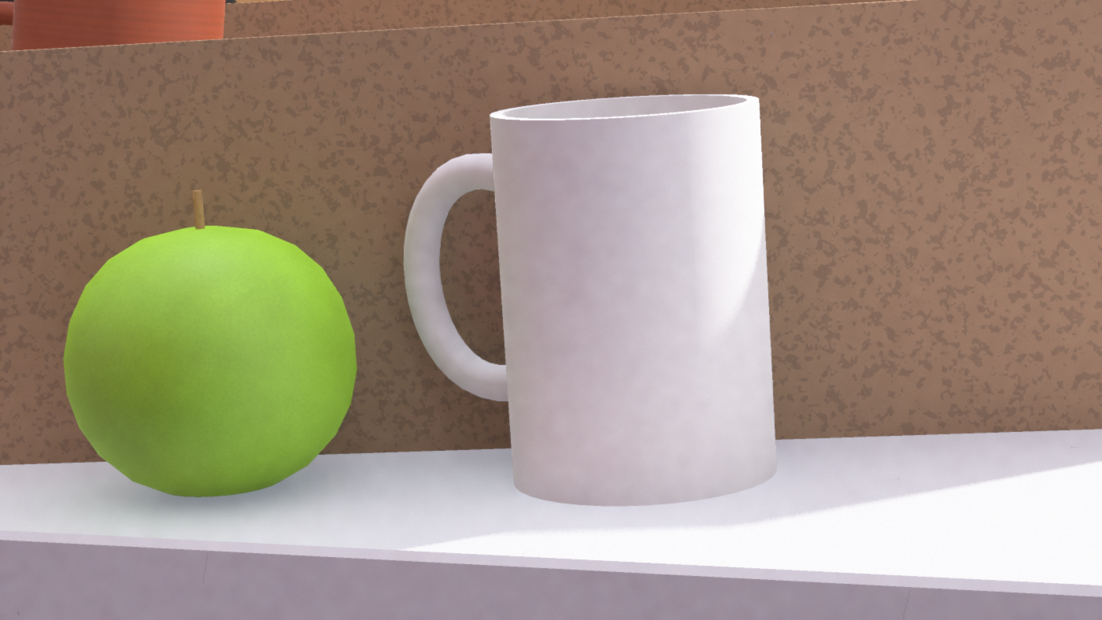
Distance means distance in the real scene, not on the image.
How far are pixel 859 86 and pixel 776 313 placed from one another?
67 mm

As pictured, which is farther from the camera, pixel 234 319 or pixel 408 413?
pixel 408 413

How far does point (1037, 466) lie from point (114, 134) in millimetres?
273

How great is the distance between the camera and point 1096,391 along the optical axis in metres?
0.68

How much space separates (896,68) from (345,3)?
1.513 feet

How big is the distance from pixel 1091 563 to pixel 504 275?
0.575 ft

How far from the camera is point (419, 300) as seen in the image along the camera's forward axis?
2.236ft

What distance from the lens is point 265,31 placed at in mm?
1096

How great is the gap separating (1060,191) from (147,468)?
256 millimetres

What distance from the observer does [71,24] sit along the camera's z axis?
0.99 metres

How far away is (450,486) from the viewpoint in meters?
0.66

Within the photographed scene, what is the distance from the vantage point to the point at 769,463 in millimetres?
645

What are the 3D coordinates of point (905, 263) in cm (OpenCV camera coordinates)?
(9.7, -1.3, 68.0)

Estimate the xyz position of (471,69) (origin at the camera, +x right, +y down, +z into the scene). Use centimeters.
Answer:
(-2.2, -6.7, 68.7)

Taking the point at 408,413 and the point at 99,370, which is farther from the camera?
the point at 408,413

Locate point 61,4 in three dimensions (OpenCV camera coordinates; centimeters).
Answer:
(-19.7, -12.3, 99.2)

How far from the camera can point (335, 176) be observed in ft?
2.29

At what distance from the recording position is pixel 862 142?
67.6 centimetres

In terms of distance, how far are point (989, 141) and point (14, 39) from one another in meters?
0.49

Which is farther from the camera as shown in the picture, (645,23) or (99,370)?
(645,23)

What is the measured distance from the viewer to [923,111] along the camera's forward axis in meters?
0.67
